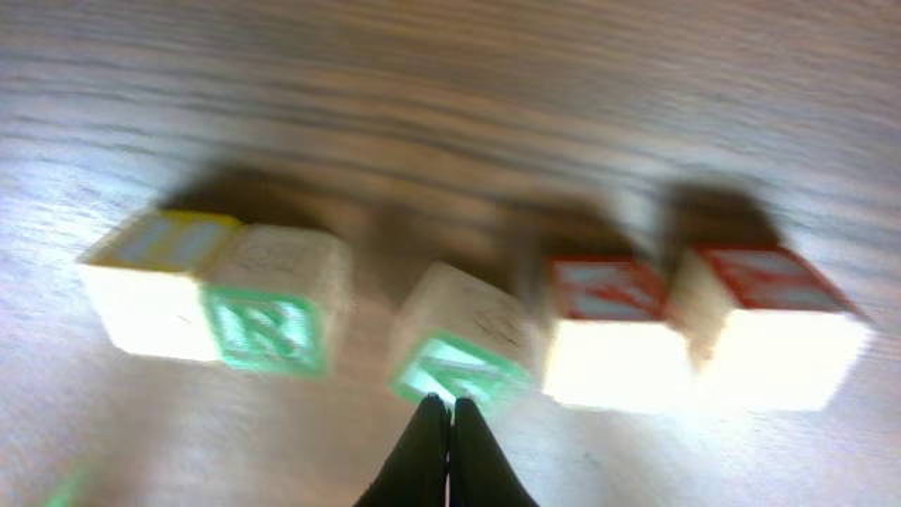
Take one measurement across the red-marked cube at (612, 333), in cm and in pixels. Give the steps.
Physical span ≈ 3.4 cm
Edges: (550, 330), (679, 337)
Apparent span = sqrt((679 - 550)^2 + (337 - 330)^2) = 129 px
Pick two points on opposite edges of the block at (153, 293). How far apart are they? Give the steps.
Physical span ≈ 4.2 cm
Edges: (146, 353), (164, 210)
Apparent span = sqrt((164 - 146)^2 + (353 - 210)^2) = 144 px
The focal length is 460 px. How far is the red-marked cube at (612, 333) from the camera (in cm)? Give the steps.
Depth = focal length * physical span / apparent span = 460 * 3.4 / 129 = 12.1 cm
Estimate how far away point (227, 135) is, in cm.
12.4
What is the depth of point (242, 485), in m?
0.225
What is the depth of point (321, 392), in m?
0.182
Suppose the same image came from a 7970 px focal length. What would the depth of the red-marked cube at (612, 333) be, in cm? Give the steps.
Depth = focal length * physical span / apparent span = 7970 * 3.4 / 129 = 210.1 cm
